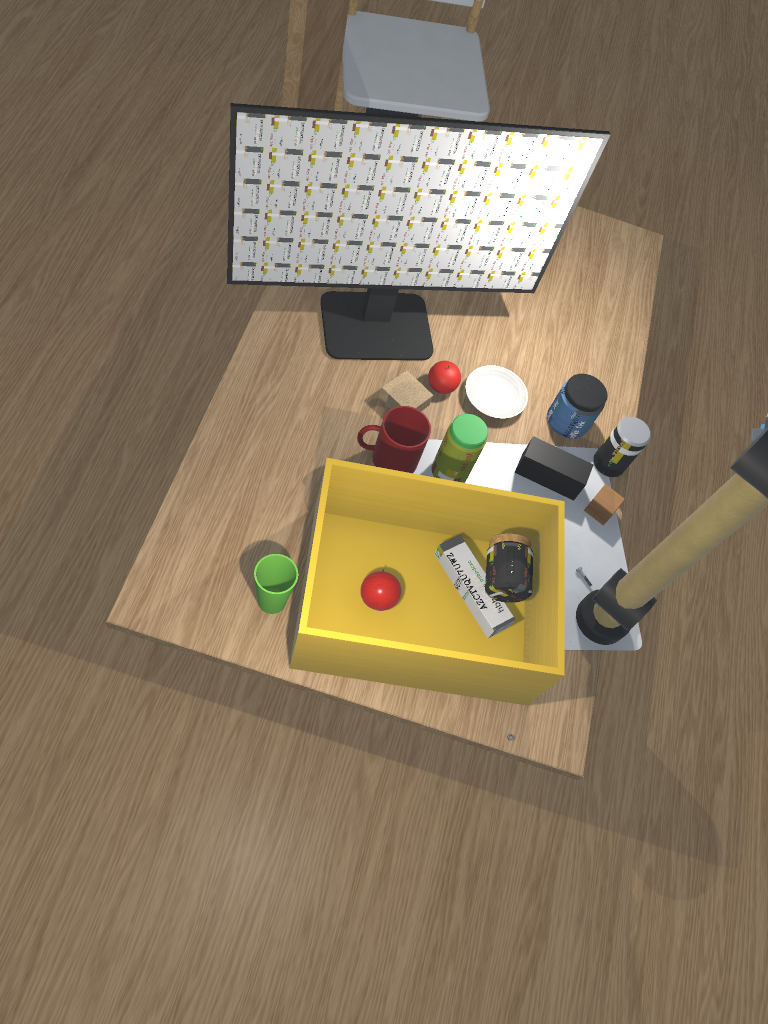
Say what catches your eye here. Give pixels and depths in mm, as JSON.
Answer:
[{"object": "jar", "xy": [460, 448], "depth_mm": 1461}]

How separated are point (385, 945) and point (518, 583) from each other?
97.6cm

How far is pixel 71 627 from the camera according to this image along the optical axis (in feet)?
6.697

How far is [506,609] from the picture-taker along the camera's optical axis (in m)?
1.432

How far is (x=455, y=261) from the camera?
5.173 ft

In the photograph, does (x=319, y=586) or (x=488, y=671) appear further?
(x=319, y=586)

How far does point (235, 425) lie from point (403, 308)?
1.480ft

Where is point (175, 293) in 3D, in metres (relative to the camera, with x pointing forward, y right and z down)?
(2.567, -0.634, -0.664)

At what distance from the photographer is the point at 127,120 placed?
113.17 inches

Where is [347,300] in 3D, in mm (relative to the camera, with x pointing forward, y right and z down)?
(1731, -75, -433)

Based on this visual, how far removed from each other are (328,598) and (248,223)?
0.650m

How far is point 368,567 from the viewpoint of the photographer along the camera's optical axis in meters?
1.466

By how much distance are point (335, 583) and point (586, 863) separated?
3.483ft

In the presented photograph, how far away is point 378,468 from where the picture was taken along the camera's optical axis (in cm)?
136.6

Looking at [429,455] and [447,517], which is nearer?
[447,517]

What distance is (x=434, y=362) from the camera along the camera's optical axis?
1709 millimetres

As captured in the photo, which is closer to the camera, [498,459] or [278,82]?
[498,459]

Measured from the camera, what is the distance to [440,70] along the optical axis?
8.396 ft
